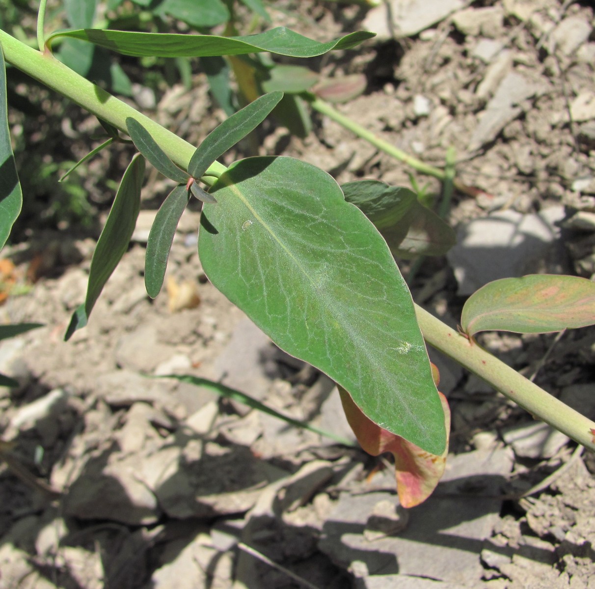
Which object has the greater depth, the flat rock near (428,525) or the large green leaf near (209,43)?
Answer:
flat rock
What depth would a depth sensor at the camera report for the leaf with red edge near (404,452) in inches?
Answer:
7.4
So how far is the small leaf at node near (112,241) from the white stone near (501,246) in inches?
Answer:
4.7
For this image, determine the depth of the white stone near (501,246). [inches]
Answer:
10.0
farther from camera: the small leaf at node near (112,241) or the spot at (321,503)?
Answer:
spot at (321,503)
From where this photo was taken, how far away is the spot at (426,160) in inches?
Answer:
11.6
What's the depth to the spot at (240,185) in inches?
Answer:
6.9
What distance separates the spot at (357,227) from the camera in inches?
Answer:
6.6
